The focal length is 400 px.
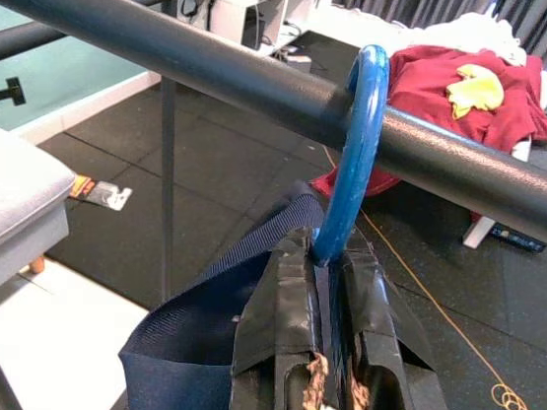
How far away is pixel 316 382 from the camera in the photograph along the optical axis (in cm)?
6.4

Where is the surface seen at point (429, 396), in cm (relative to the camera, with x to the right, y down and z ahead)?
(2.5, 3.1, 6.5)

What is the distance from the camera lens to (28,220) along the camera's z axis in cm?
79.6

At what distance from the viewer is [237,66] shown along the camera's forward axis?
0.117 metres

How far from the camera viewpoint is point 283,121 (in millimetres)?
120

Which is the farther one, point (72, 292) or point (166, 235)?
point (72, 292)

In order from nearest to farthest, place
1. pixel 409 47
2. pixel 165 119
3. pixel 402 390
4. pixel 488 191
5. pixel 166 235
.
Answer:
pixel 402 390
pixel 488 191
pixel 165 119
pixel 166 235
pixel 409 47

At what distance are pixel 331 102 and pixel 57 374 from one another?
39.58 inches

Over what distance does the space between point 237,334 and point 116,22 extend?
10.9 cm

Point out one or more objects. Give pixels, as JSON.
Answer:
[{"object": "blue hanger", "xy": [357, 154]}]

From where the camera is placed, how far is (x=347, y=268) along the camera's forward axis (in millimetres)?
83

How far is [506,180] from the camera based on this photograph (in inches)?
4.33

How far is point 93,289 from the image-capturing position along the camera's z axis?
1048mm

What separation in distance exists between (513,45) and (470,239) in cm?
75.7

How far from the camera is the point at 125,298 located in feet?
3.436

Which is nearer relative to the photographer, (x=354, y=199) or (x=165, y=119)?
(x=354, y=199)

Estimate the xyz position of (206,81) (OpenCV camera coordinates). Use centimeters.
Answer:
(-2.1, -3.9, 12.3)
